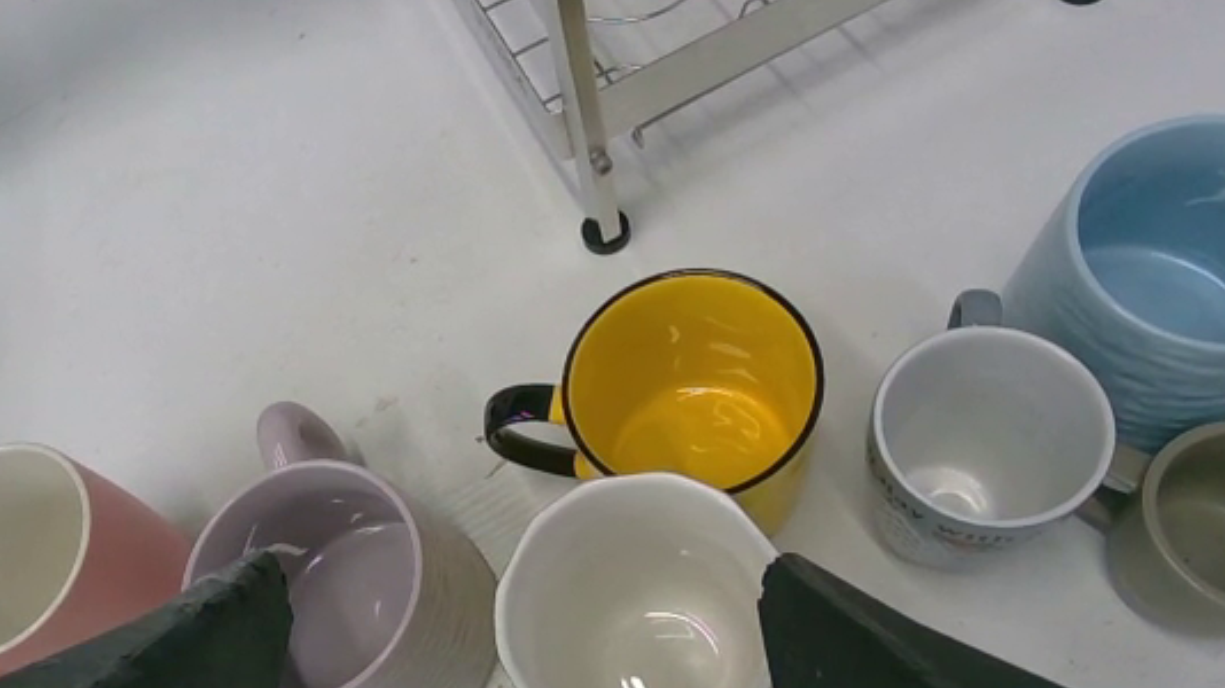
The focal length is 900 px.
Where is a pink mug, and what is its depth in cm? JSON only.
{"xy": [28, 553], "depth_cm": 36.8}
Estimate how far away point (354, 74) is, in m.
0.517
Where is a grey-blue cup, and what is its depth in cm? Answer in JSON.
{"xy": [1138, 278], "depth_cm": 35.3}
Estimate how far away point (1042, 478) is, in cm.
29.7
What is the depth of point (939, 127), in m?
0.419
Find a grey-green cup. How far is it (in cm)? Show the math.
Location: (1180, 512)
Edge pixels: (1171, 443), (1171, 627)
Span in pixels = 627 − 443 = 184 px
Actual span ≈ 6.4 cm
Depth = focal length × actual span / span in pixels = 900 × 6.4 / 184 = 31.3 cm
